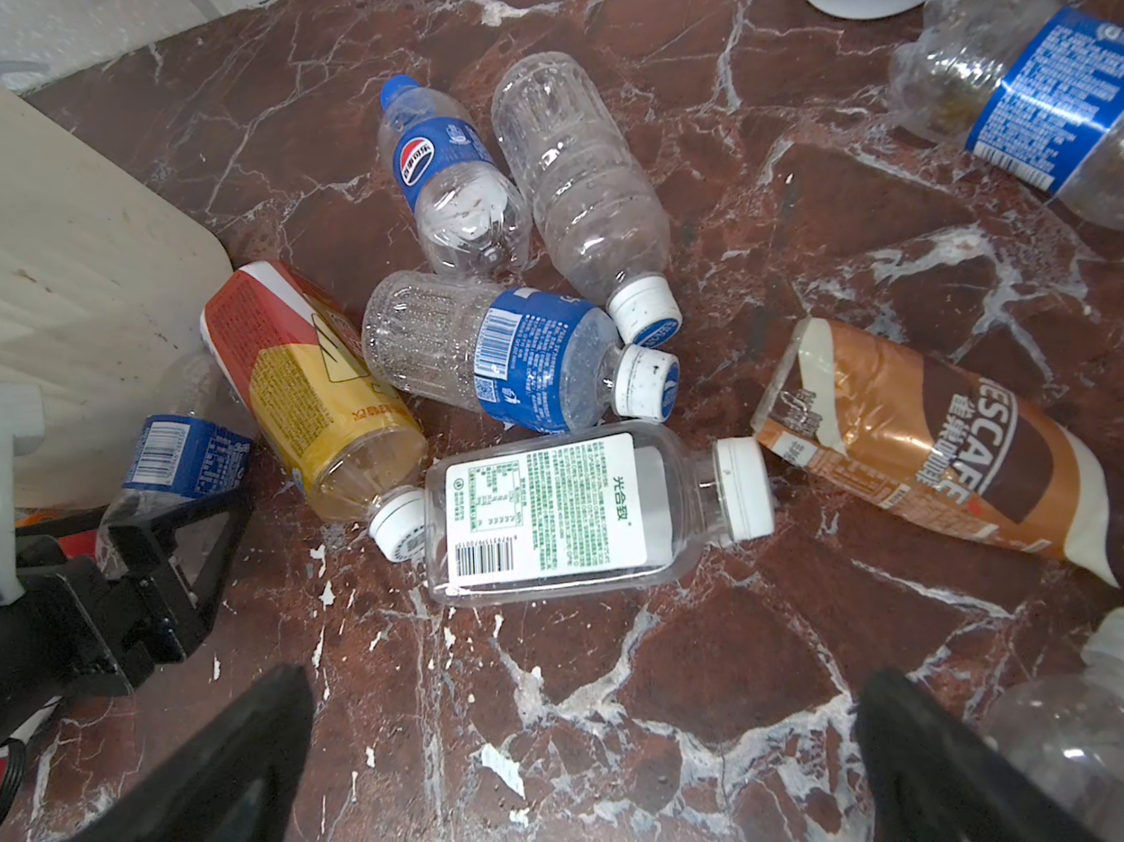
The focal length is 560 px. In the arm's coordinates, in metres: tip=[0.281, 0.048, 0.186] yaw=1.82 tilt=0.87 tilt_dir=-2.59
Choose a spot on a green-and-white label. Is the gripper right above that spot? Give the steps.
Green-and-white label: pixel (543, 511)
Spot straight below the gripper: (700, 627)
Offset right in the picture ≈ -0.060 m
Offset up in the picture ≈ 0.046 m
Picture right, in the arm's axes = (cos(yaw), sin(yaw)) = (cos(1.82), sin(1.82)) = (-0.247, 0.969)
Picture up, in the arm's axes = (-sin(yaw), cos(yaw)) = (-0.969, -0.247)
Move = offset right × picture right + offset up × picture up = -0.060 × (-0.247, 0.969) + 0.046 × (-0.969, -0.247) = (-0.030, -0.070) m
New position = tip + move = (0.281, 0.048) + (-0.030, -0.070) = (0.251, -0.022) m
Length of the move = √((-0.030)² + (-0.070)²) = 0.076 m
Lined up (within 0.02 m)? 0.076 ≥ 0.02, so no
